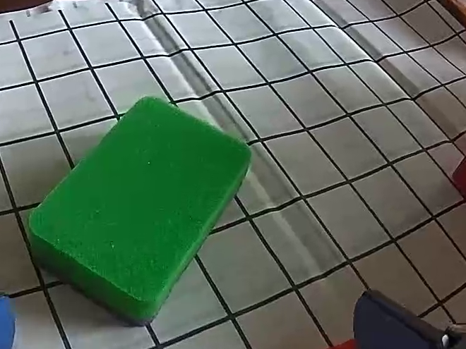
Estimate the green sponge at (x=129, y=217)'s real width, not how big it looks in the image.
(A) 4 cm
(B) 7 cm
B
